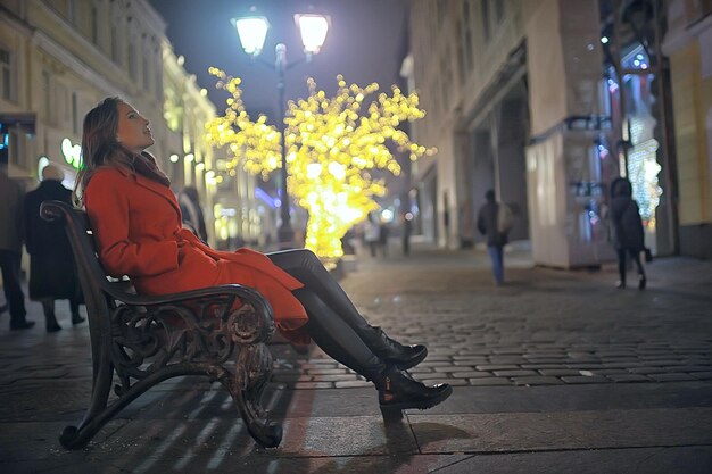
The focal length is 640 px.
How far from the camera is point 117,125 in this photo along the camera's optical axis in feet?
9.87

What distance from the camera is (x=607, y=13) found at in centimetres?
1485

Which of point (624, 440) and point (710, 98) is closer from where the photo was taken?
point (624, 440)

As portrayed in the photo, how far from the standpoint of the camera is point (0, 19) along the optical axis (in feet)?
52.1

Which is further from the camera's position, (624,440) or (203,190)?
(203,190)

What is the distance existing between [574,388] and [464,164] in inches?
1131

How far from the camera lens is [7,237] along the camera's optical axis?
7.07 m

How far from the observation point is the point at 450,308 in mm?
8234

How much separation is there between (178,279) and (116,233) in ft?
1.10

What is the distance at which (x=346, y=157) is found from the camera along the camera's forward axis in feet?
64.8

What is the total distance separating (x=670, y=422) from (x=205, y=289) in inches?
90.7

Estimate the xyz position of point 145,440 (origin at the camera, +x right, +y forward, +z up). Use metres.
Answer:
(-0.99, 3.02, -0.96)

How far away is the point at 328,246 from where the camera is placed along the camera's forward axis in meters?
17.5

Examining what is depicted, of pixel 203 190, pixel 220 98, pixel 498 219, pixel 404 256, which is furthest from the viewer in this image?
pixel 203 190

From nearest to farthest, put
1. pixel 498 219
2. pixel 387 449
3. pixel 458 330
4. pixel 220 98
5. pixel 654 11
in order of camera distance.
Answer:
pixel 387 449
pixel 458 330
pixel 498 219
pixel 654 11
pixel 220 98

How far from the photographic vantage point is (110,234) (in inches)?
110

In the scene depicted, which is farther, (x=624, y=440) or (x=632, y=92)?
(x=632, y=92)

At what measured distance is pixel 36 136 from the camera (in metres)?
15.4

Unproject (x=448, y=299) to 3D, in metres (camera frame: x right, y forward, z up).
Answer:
(1.35, 9.34, -0.91)

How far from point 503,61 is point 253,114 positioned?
328 inches

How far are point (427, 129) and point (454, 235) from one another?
16.0 meters

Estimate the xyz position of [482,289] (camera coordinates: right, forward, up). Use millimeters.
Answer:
(2122, 10727, -875)

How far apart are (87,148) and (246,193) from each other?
62.8m
